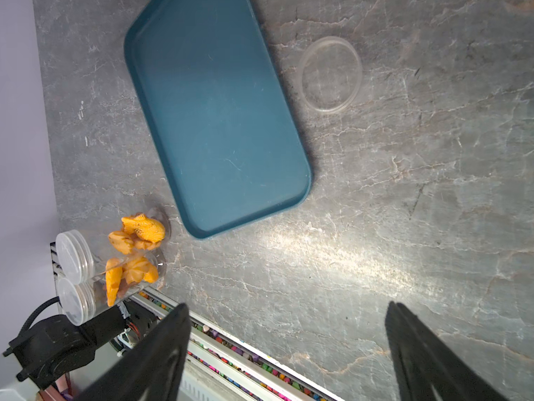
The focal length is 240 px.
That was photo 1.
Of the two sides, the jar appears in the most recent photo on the left.
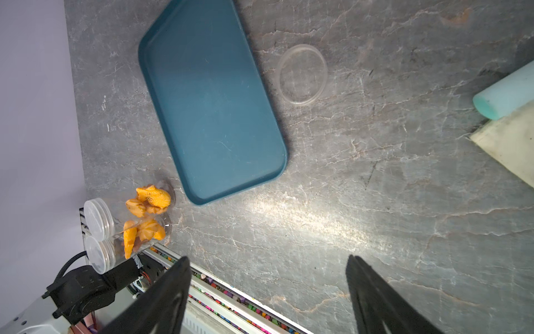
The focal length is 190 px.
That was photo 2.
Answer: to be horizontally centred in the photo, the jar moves right.
